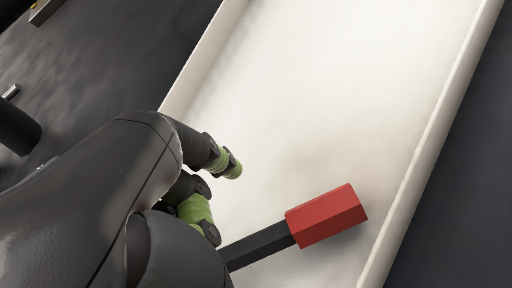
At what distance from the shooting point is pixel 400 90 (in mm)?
226

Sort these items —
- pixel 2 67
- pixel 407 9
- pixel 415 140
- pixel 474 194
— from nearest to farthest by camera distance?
pixel 474 194
pixel 415 140
pixel 407 9
pixel 2 67

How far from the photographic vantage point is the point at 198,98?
0.335m

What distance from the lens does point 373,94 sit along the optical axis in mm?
236

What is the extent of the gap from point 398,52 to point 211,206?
174 millimetres

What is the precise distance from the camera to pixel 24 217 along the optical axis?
0.240ft

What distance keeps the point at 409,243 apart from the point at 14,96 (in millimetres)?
722

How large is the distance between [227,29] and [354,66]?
0.142 meters

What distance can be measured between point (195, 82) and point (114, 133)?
0.728 feet

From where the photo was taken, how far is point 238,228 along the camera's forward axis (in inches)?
9.76

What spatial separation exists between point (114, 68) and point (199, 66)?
20.5cm

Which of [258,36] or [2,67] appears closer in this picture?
[258,36]

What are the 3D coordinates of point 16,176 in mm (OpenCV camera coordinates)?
(-338, 46, 497)

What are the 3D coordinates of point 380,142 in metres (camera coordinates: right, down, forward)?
(0.077, -0.001, 0.218)

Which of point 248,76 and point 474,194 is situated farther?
point 248,76

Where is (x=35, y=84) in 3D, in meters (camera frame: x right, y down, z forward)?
(-0.389, -0.105, 0.622)

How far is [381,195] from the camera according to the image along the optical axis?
0.204 meters

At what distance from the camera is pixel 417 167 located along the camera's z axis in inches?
6.81

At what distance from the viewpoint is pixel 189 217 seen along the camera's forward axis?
167mm

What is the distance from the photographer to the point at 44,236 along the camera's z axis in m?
0.072

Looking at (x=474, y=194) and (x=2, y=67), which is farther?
(x=2, y=67)

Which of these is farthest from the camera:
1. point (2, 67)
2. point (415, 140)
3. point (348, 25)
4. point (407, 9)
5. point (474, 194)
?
point (2, 67)

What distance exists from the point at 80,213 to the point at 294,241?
136 mm
